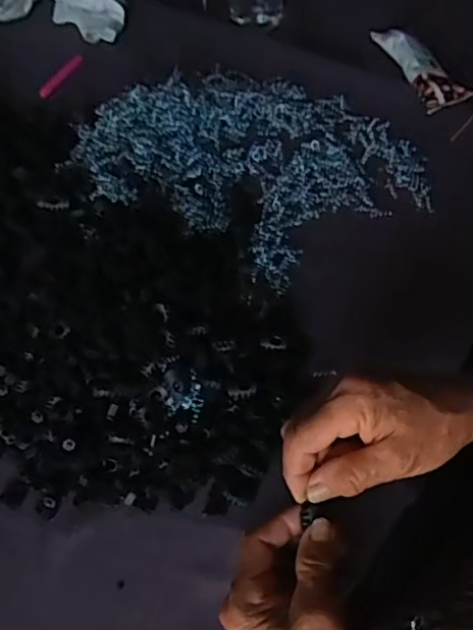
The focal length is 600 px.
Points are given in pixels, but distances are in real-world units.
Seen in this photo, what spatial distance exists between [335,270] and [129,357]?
189 mm

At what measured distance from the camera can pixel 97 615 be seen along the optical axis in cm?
36.2

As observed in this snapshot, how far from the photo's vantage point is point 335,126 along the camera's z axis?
59.2 centimetres

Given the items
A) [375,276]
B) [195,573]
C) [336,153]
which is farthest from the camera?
[336,153]

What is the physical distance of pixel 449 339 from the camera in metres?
0.441

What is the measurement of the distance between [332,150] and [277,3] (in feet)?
0.828

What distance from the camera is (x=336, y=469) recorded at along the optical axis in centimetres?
31.1

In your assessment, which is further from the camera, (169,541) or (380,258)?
(380,258)

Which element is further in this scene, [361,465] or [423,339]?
[423,339]

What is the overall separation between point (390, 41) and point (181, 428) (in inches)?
18.96

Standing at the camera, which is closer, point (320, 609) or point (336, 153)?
point (320, 609)

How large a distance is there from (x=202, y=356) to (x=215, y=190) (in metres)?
0.186

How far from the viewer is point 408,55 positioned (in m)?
0.629

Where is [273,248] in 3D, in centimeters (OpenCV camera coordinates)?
(3.2, -5.1, 51.1)

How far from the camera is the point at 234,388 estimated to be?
16.60 inches

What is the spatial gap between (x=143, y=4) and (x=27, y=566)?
588mm

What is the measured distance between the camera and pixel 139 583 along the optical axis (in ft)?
1.222

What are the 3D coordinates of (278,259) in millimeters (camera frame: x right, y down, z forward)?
(36, -43, 507)

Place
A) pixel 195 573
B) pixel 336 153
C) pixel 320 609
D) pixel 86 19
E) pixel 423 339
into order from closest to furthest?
1. pixel 320 609
2. pixel 195 573
3. pixel 423 339
4. pixel 336 153
5. pixel 86 19

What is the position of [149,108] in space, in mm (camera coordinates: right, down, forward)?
(-77, -182, 593)

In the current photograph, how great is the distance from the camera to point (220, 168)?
0.567m

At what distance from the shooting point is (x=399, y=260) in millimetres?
501

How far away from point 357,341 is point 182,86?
30.0 centimetres
